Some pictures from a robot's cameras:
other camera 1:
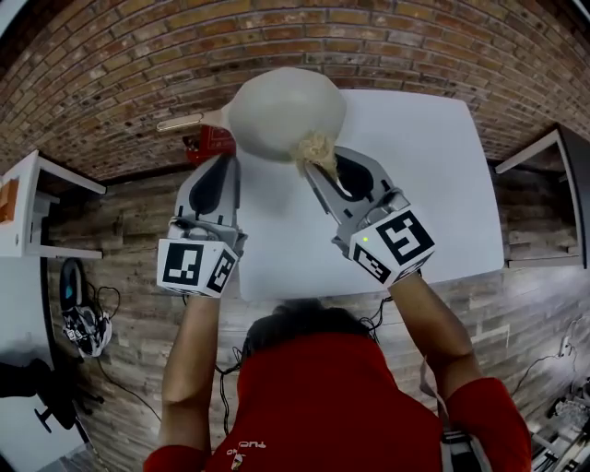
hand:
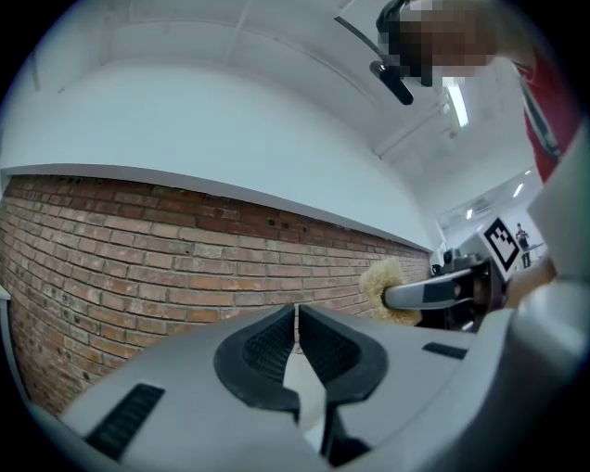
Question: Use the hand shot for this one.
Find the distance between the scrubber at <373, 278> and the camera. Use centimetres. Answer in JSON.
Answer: {"value_cm": 14.2}

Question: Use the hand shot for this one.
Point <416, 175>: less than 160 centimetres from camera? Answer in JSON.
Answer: {"value": false}

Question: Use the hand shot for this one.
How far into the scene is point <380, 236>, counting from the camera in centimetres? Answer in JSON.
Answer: {"value_cm": 123.6}

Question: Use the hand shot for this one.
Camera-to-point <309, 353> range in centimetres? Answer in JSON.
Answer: {"value_cm": 8.6}

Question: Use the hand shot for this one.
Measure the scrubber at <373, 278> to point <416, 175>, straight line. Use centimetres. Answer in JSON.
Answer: {"value_cm": 391.7}

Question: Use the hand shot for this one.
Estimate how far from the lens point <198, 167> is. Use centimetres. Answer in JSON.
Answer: {"value_cm": 44.6}

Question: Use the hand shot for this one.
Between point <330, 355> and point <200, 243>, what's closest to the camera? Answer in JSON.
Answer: {"value": "point <330, 355>"}

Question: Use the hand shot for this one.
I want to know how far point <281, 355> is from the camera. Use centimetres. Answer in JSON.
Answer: {"value_cm": 8.0}

